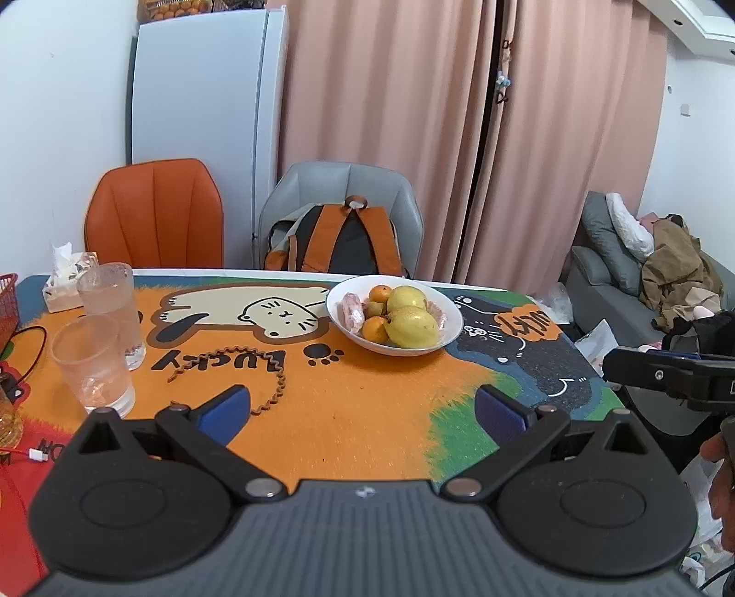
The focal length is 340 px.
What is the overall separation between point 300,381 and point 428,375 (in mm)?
172

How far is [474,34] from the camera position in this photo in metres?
1.22

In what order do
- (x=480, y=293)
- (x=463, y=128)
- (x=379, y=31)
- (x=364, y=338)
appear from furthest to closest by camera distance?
1. (x=463, y=128)
2. (x=379, y=31)
3. (x=480, y=293)
4. (x=364, y=338)

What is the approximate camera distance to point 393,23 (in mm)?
1209

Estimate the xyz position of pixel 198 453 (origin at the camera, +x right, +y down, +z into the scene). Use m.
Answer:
(-0.038, 0.034, 0.067)

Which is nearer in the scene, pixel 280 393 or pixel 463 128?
pixel 280 393

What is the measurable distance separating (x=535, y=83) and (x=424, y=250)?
1.17 metres

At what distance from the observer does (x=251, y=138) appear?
1037 mm

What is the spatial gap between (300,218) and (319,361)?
595mm

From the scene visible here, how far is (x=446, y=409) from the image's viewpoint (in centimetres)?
40.1

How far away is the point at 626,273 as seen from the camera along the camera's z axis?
65.70 inches

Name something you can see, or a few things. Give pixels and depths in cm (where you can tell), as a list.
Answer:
- cat-print table mat [349, 404]: 39.2 cm
- brown spiral cord [281, 378]
- white bowl [448, 331]: 50.1 cm
- orange chair [154, 214]: 96.9 cm
- tissue pack [62, 280]
- backpack [345, 239]: 90.3 cm

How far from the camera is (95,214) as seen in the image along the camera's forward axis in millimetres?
798

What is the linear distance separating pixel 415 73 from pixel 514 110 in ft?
1.82

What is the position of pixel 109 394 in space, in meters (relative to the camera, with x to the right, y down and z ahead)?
(-0.278, 0.097, 0.288)

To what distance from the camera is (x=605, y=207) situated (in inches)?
72.36

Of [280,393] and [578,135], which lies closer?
[280,393]

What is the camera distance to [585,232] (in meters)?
1.95
